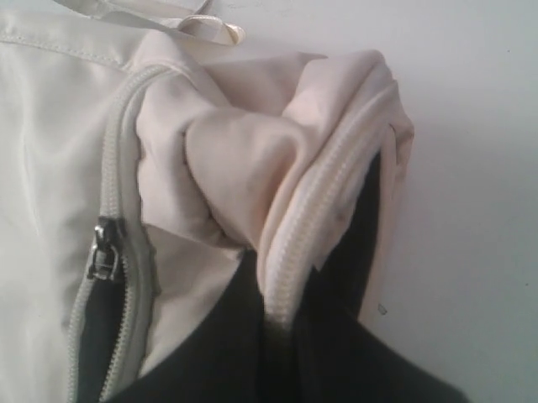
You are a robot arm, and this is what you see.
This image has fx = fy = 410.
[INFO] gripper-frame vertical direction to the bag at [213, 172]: up
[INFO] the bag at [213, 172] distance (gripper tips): 0.040 m
